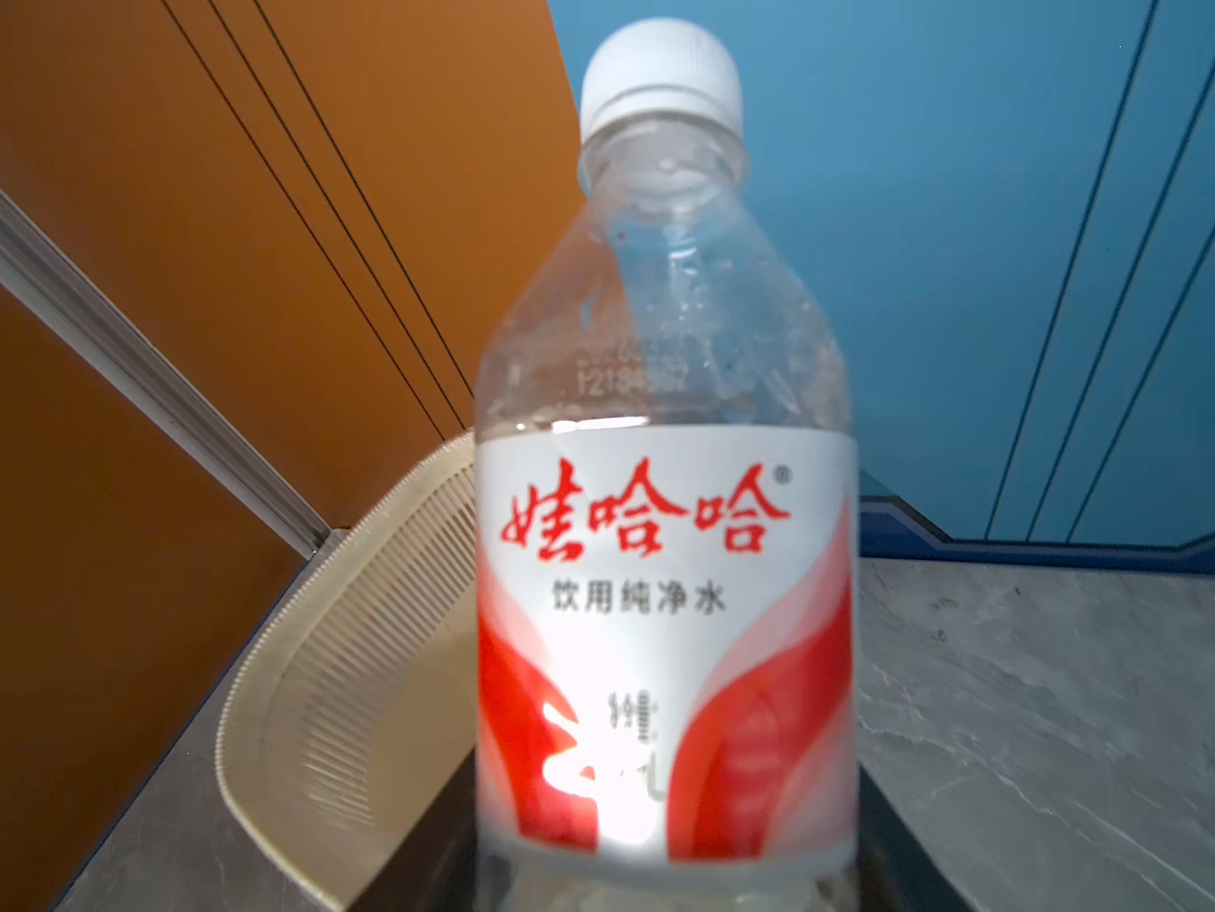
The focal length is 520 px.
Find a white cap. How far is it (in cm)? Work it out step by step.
Position in the image: (660, 65)
Edge pixels: (582, 82), (738, 76)
Span in the image = sqrt((738 - 582)^2 + (82 - 76)^2) = 156 px
Physical span ≈ 2.9 cm
Distance from the camera = focal length * physical span / span in the image = 520 * 2.9 / 156 = 9.7 cm
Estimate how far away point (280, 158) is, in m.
0.419
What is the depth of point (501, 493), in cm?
7.0
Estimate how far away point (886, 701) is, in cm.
47.6
